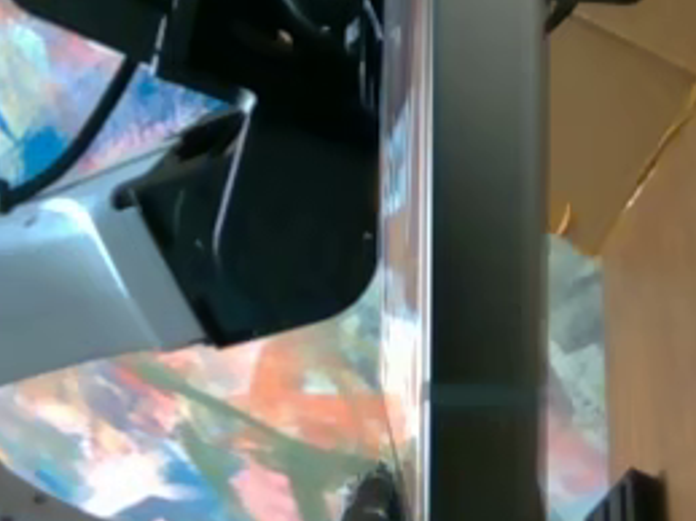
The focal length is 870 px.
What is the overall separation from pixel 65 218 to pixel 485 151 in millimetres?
210

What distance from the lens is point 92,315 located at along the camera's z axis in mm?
268

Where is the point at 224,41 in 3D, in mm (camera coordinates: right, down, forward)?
(-33, -59, 237)

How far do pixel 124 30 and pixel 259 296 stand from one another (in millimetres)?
80

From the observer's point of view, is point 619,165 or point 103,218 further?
point 619,165

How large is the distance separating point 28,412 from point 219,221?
1045 mm

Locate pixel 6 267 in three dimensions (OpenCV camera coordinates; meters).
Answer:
(-0.101, 0.002, 0.268)

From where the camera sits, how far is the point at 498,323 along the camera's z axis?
0.218 ft

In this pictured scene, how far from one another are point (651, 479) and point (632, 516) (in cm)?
3.7

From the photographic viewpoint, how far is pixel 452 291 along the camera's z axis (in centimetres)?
6.7

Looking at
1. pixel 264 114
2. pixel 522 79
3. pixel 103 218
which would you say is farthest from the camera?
pixel 103 218

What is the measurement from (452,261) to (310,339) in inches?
37.72

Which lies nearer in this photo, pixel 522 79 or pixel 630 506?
pixel 522 79

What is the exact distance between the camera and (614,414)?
0.645 meters

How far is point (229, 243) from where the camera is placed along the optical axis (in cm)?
23.5

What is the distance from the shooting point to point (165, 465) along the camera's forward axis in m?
1.181

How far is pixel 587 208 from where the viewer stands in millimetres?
829

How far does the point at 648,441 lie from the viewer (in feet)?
1.858

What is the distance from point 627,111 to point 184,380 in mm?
624

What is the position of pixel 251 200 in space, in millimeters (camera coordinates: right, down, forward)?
(-25, -16, 230)

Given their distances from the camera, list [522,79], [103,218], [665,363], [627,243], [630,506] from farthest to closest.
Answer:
[627,243] → [665,363] → [630,506] → [103,218] → [522,79]

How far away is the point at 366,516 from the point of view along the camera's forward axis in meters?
0.084

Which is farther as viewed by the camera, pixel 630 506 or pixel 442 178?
pixel 630 506
